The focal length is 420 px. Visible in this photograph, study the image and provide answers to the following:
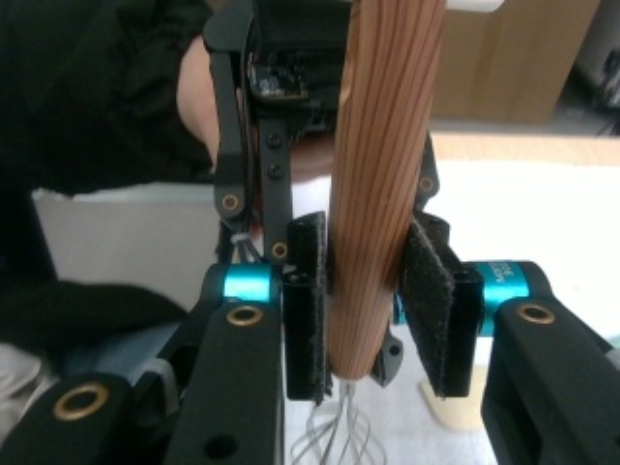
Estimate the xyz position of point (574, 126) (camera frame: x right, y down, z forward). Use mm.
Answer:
(1186, -473, 1845)

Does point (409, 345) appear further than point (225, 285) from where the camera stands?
Yes

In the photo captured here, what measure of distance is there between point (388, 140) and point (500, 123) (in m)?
2.023

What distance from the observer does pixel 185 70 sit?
0.230m

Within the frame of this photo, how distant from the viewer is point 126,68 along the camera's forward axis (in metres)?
0.244

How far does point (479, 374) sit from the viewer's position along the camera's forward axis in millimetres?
304

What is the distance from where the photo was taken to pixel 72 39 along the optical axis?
251 mm

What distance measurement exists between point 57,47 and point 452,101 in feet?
5.891

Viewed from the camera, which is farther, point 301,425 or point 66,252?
point 66,252

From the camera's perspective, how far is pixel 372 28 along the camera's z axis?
6.6cm

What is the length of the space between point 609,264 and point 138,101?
419 mm

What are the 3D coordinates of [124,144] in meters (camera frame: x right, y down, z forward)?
(-0.113, -0.054, 0.260)

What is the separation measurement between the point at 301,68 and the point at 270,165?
0.038m

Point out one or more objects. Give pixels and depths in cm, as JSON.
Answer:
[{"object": "handle", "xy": [384, 117], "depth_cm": 7.1}]

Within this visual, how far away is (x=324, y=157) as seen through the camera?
0.195 meters

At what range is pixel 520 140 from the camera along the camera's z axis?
57.4cm

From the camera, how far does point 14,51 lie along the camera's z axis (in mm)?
252

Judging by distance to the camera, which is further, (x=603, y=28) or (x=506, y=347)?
(x=603, y=28)
